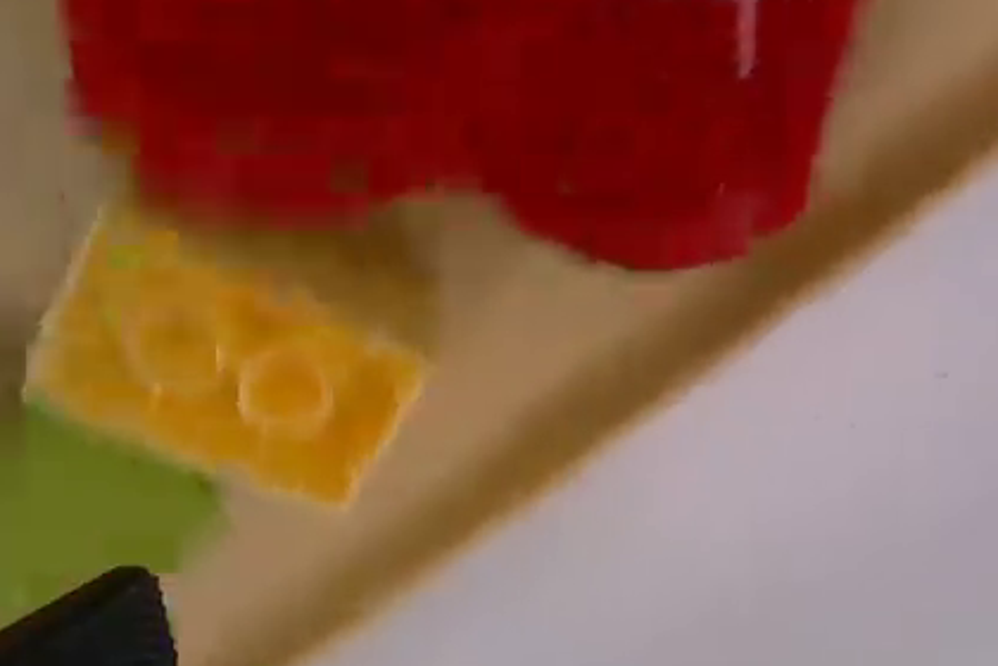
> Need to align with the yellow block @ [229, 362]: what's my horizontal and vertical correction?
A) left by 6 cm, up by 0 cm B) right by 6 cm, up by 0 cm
A)
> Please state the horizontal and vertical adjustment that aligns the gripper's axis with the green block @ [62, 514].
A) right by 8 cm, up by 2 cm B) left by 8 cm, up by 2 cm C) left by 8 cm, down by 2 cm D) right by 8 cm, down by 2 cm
C)
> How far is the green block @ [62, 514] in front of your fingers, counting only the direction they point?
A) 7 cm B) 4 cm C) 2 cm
B)
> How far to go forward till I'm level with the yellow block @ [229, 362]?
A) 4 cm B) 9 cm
A)
